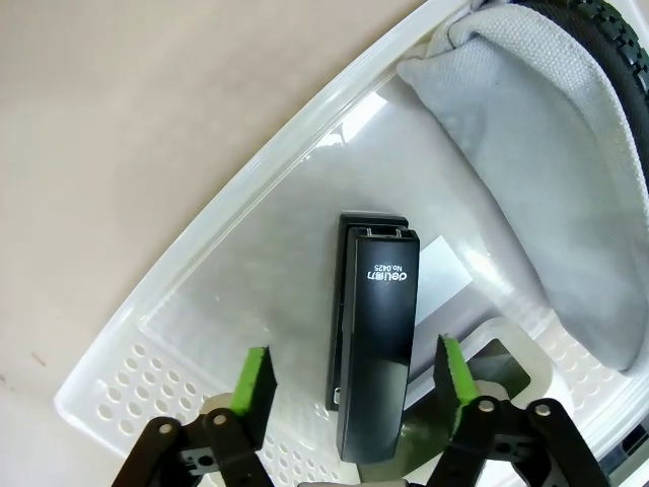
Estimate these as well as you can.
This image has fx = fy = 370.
Estimate the camera's range to the point at (x=386, y=309). [cm]
It's roughly 14.5 cm from the lens.

Find the distance between the black stapler located at (x=375, y=344) and the camera. [cm]
It's about 14.8 cm away.

Please compare the point at (x=197, y=182) and the point at (x=627, y=183) and say which is nearer to the camera.
The closer one is the point at (x=627, y=183).

